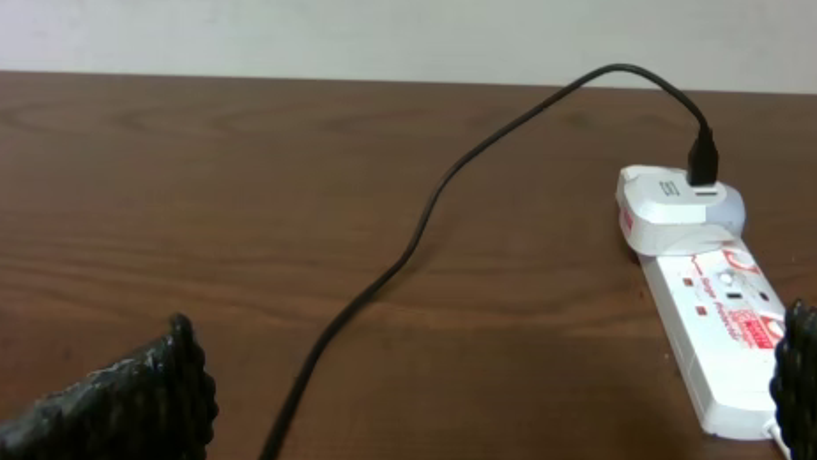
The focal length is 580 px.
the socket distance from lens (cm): 30
